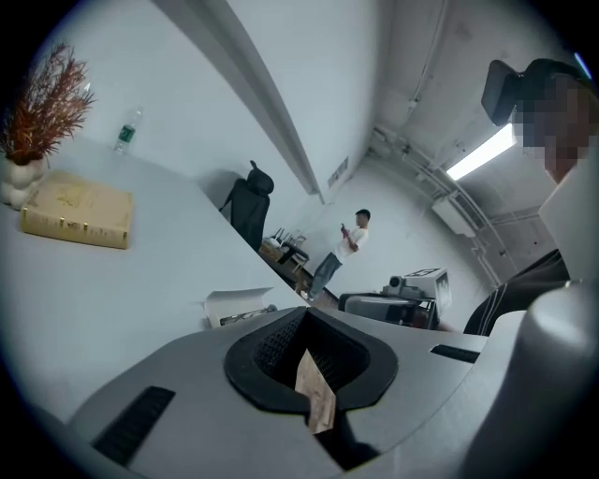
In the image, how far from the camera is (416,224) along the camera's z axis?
2507mm

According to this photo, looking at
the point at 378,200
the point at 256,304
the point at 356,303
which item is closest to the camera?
the point at 356,303

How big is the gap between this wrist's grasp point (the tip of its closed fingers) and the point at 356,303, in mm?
76

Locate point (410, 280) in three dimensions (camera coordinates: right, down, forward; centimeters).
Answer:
(17.8, 6.8, 19.6)

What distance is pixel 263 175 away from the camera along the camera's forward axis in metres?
1.00

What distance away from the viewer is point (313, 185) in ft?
7.05

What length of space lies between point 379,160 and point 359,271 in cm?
250.8

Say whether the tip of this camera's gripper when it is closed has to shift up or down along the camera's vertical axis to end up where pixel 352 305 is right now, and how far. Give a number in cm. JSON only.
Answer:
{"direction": "down", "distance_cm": 2.6}

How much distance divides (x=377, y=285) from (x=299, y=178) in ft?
8.32

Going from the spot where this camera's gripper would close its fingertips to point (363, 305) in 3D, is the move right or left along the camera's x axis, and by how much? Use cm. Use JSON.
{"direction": "right", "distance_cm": 6.6}

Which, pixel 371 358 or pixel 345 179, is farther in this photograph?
pixel 345 179

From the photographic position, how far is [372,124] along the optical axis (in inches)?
73.91

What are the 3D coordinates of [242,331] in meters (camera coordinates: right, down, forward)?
(-0.032, 0.050, 0.064)

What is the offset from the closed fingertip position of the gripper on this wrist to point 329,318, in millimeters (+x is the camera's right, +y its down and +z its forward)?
(10, -1, -24)

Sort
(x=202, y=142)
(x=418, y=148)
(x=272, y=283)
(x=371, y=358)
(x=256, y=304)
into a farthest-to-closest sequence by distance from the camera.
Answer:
(x=418, y=148) > (x=202, y=142) > (x=272, y=283) > (x=256, y=304) > (x=371, y=358)

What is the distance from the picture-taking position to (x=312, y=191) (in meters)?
2.35

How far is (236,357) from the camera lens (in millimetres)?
46

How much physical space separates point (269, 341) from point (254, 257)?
0.51 meters

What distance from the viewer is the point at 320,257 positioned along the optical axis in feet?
9.70

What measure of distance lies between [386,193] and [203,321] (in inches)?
132.35

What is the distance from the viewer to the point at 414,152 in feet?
6.48

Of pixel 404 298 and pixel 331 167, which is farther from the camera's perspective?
pixel 331 167

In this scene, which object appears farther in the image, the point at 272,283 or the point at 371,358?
the point at 272,283

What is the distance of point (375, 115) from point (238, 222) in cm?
261.8

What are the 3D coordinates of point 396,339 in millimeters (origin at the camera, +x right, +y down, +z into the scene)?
(45, 48, 52)

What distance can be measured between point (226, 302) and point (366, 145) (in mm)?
3242

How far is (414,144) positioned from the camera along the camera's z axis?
1819 millimetres
